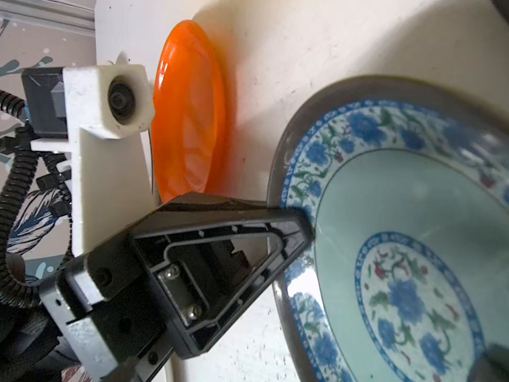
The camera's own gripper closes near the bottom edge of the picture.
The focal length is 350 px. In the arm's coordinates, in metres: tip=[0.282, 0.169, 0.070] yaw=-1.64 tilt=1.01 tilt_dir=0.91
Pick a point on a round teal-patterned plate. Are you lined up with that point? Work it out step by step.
Round teal-patterned plate: at (460, 304)
Going straight down, the gripper lands at: (413, 338)
Error right in the picture ≈ 0.019 m
Error up in the picture ≈ 0.015 m
Picture right, in the arm's axes = (cos(yaw), sin(yaw)) = (cos(-1.64), sin(-1.64)) = (-0.069, -0.998)
Picture up, in the arm's axes = (-sin(yaw), cos(yaw)) = (0.998, -0.069)
Move = error right × picture right + error up × picture up = 0.019 × (-0.069, -0.998) + 0.015 × (0.998, -0.069) = (0.014, -0.020) m
Goal = tip + move = (0.282, 0.169) + (0.014, -0.020) = (0.296, 0.149) m
Distance to move = √(0.014² + (-0.020)²) = 0.024 m
Lined up (within 0.02 m)? 0.024 ≥ 0.02, so no
